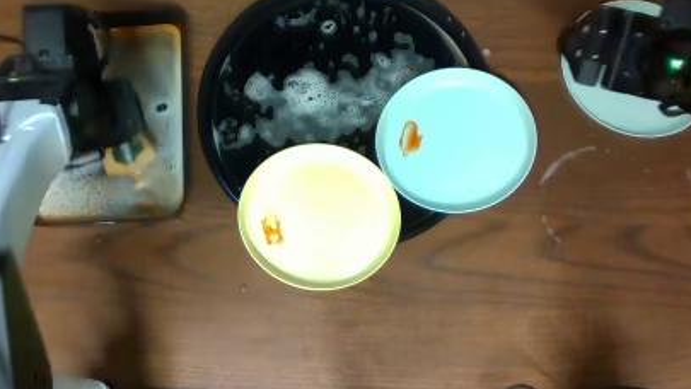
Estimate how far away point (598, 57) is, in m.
0.645
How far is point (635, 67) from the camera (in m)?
0.634
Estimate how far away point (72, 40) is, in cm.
71.2
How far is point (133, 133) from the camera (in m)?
0.809
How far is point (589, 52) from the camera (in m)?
0.648
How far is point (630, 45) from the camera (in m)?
0.627
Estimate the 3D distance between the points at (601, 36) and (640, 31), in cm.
3.0
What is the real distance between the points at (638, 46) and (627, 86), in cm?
3.3
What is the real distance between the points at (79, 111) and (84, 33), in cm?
11.0
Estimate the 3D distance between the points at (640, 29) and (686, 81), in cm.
5.7
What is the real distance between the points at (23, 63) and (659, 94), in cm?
54.1
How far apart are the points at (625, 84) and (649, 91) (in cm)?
2.5
